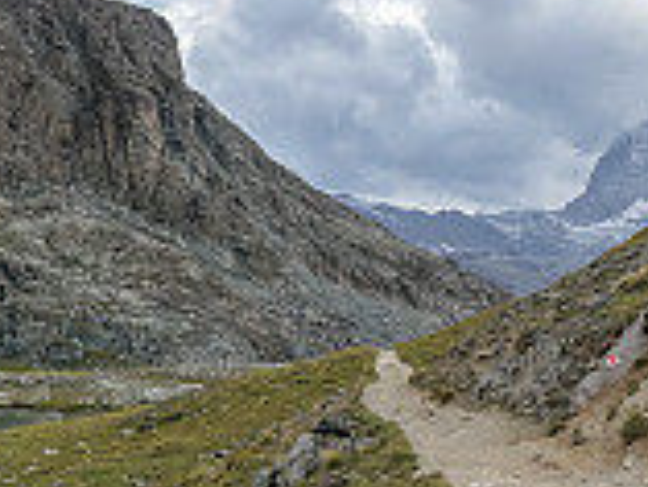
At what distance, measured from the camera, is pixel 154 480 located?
52.8 m

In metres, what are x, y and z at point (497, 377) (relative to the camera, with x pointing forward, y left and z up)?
(46.72, -6.40, -4.95)

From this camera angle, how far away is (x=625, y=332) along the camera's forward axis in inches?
1638

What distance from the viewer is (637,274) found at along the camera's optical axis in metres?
56.8

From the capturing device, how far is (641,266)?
203ft

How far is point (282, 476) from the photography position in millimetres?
34649

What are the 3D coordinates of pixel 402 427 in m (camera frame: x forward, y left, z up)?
(41.43, -2.59, -6.00)

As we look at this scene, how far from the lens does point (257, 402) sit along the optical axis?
75.0 meters

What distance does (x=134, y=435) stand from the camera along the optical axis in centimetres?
7407

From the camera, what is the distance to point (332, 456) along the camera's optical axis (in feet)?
113

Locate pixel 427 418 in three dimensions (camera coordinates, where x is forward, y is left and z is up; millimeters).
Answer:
(44474, -3644, -6156)

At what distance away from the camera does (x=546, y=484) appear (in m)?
29.0
